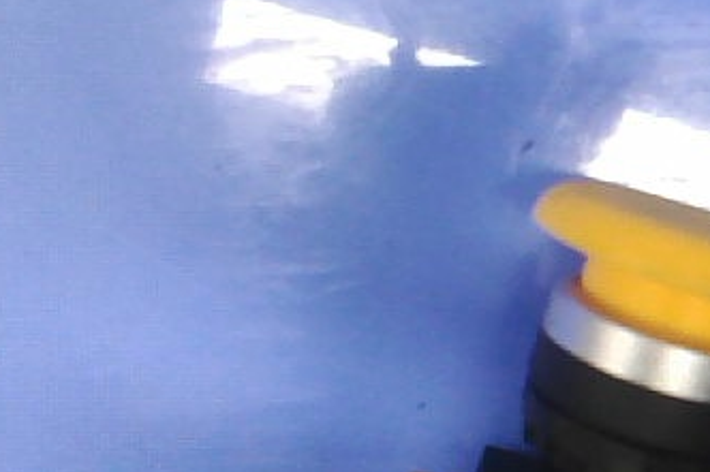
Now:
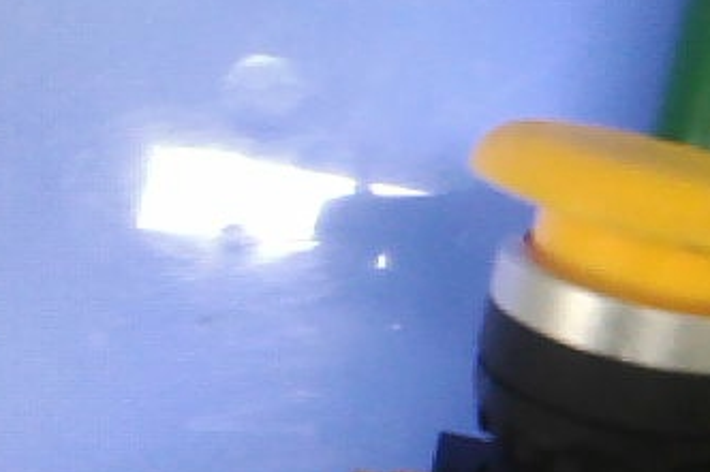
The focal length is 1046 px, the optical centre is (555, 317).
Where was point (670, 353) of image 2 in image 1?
moved
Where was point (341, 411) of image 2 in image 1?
out of view
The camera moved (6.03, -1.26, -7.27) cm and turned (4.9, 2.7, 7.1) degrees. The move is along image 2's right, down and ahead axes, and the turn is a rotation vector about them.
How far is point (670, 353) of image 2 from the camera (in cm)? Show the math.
Match in image 1: it moved, so can't triangulate
Depth ≈ 9.9 cm
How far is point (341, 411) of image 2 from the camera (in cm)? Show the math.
Match in image 1: out of view, so can't triangulate
Depth ≈ 21.8 cm
